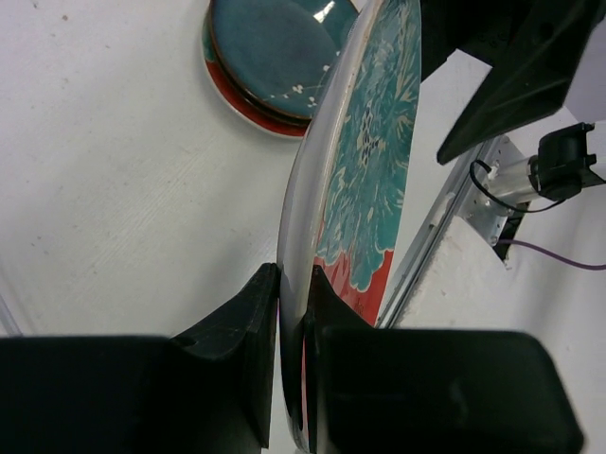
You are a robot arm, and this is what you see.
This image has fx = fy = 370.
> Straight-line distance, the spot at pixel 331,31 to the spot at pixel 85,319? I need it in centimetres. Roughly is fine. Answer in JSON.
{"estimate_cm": 45}
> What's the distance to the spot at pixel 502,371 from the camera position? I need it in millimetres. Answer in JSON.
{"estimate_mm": 32}
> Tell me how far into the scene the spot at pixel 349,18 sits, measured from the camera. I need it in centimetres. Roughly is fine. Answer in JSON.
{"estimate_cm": 49}
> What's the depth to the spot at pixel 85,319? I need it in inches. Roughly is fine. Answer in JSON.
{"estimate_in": 14}
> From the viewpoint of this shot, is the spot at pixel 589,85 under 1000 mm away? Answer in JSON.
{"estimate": true}
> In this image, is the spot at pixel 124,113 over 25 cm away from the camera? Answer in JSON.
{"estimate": true}
